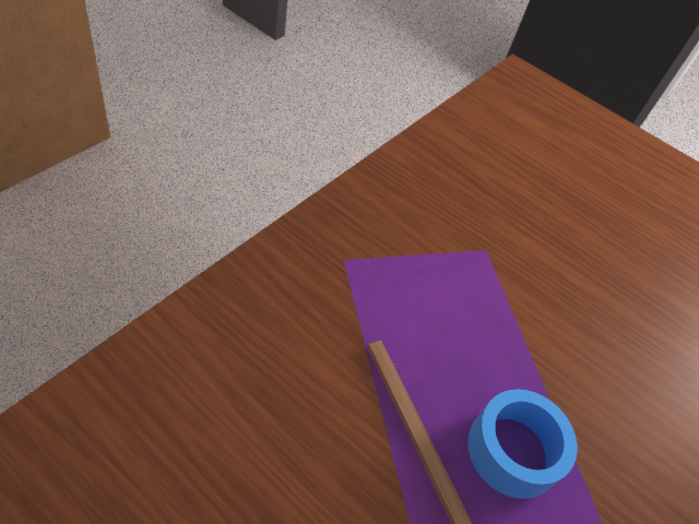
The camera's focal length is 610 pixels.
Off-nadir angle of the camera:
39 degrees
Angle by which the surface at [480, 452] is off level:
90 degrees
